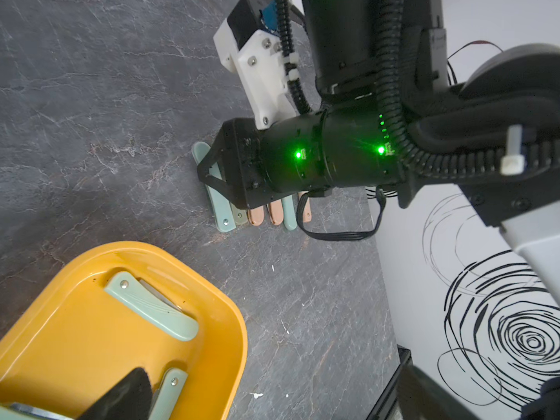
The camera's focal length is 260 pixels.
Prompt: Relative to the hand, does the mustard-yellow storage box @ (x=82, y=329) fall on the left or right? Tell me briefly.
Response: My answer: left.

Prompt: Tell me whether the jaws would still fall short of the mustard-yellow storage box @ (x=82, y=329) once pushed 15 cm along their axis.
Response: No.

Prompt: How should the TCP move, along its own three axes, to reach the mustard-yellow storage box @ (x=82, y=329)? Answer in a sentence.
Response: It's 15.3 cm left, 7.6 cm down and 9.3 cm forward in the gripper's frame.

